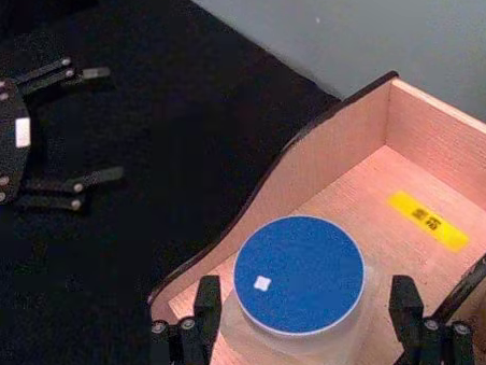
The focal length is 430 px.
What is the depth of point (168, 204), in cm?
38.4
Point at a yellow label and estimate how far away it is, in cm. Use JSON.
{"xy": [428, 220], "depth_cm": 24.6}
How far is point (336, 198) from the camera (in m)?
0.264
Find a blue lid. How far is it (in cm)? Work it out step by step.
Position in the image: (299, 275)
Edge pixels: (253, 320), (343, 231)
Size in the image = sqrt((343 - 253)**2 + (320 - 231)**2) = 127 px
Physical size ~ 5.1 cm
Depth = focal length * physical size / size in the image = 430 * 5.1 / 127 = 17.3 cm
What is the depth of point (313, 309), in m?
0.157
